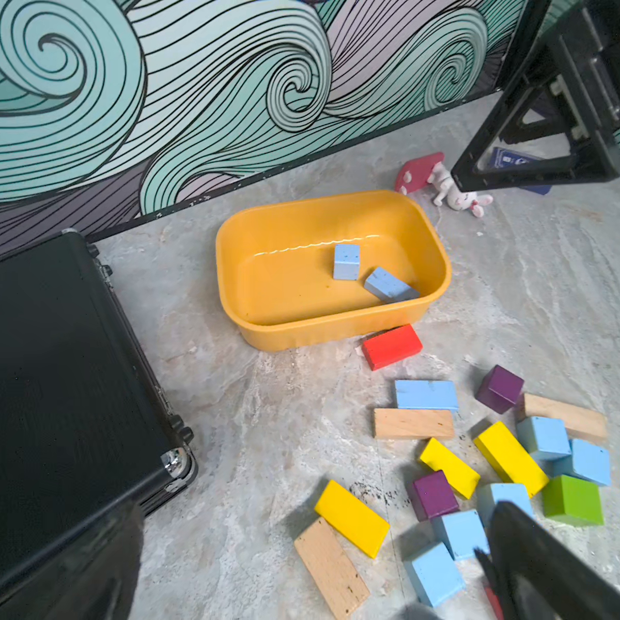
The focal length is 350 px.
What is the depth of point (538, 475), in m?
0.31
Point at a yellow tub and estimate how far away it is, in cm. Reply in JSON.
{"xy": [285, 302], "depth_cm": 42.0}
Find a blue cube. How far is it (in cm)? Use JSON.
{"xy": [543, 437], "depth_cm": 31.5}
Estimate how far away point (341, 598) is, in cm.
25.3
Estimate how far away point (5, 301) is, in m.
0.34
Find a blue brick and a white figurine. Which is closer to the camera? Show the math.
Blue brick: pixel (436, 579), depth ≈ 26.0 cm
White figurine: pixel (440, 173), depth ≈ 50.5 cm
Comparison: 26.0 < 50.5
Answer: blue brick
